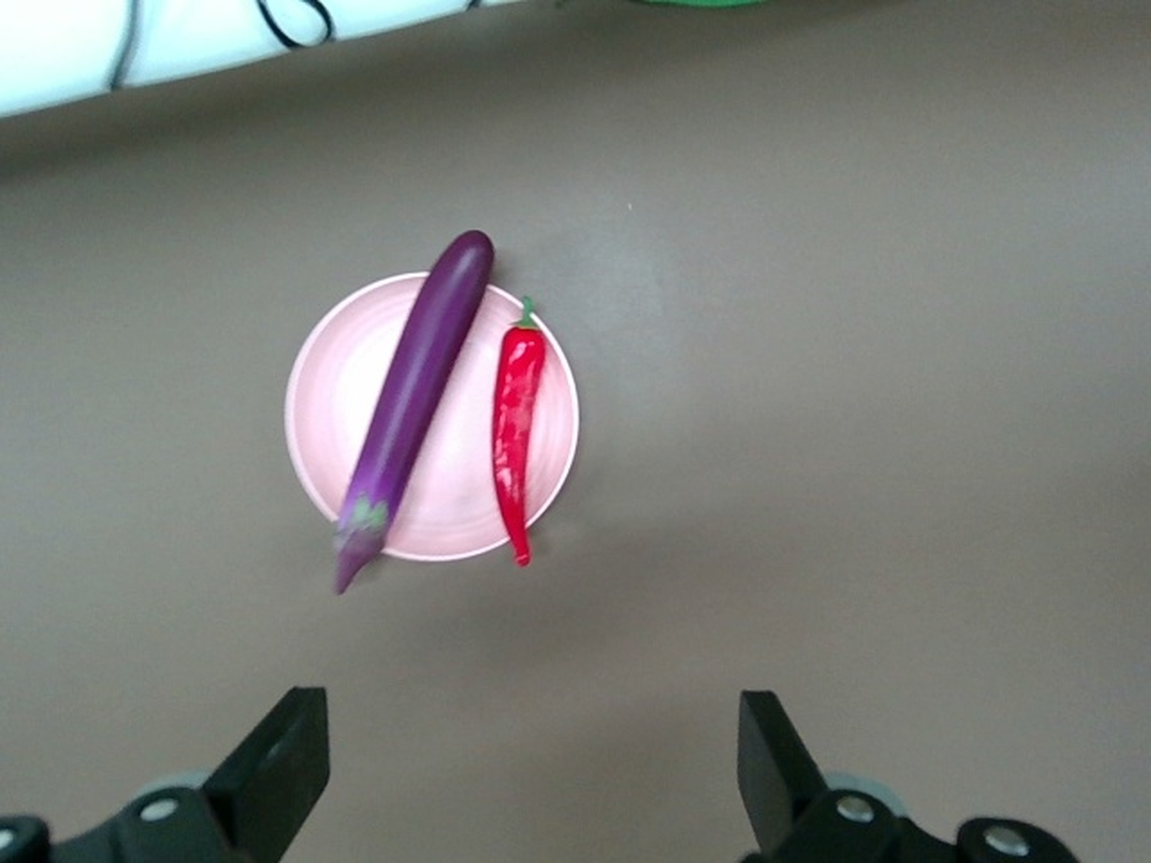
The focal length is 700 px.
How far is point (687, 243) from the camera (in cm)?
49.7
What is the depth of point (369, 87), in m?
0.478
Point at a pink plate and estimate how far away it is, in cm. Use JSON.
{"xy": [450, 513], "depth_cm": 49.9}
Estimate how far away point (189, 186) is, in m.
0.478
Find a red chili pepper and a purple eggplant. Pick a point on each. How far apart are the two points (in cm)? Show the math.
Red chili pepper: at (526, 346), depth: about 46.6 cm
Purple eggplant: at (454, 288), depth: about 44.5 cm
Gap in the image plane: about 5.6 cm
Depth gap = 46.6 - 44.5 = 2.1 cm
Total distance = sqrt(gap in the image plane^2 + depth gap^2) = sqrt(5.6^2 + 2.1^2) = 6.0 cm
